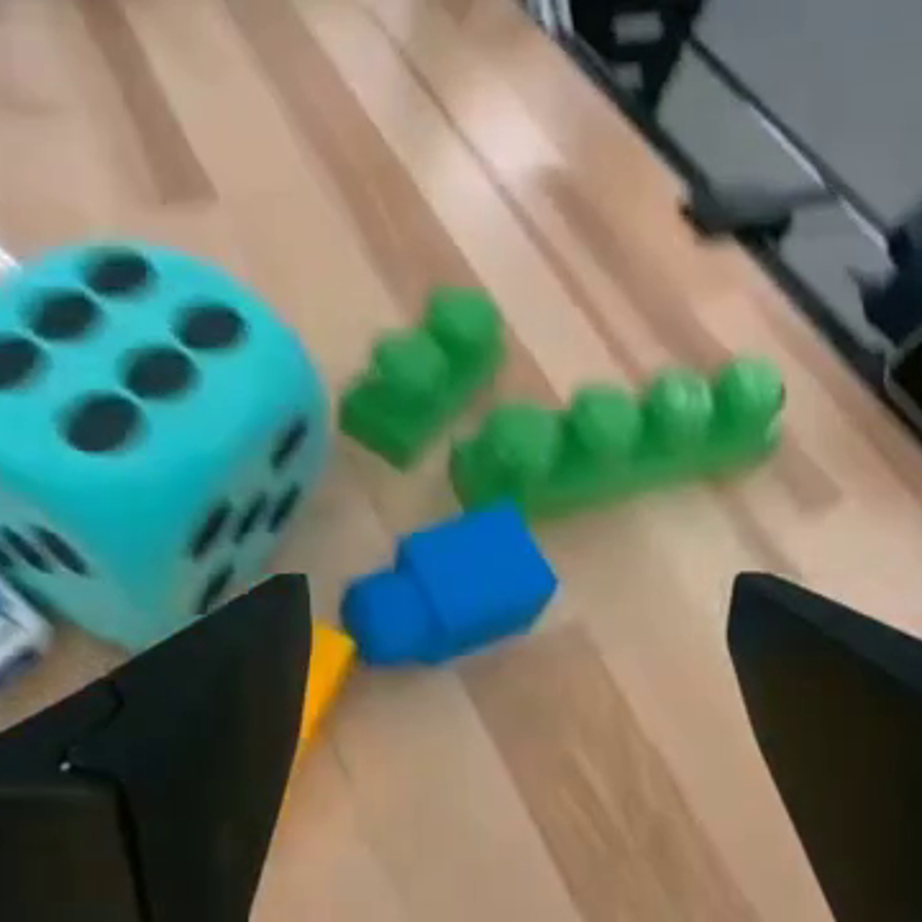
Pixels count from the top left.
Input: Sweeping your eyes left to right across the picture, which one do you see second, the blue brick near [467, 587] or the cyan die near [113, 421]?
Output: the blue brick
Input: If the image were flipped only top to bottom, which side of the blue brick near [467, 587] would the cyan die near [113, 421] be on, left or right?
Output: left
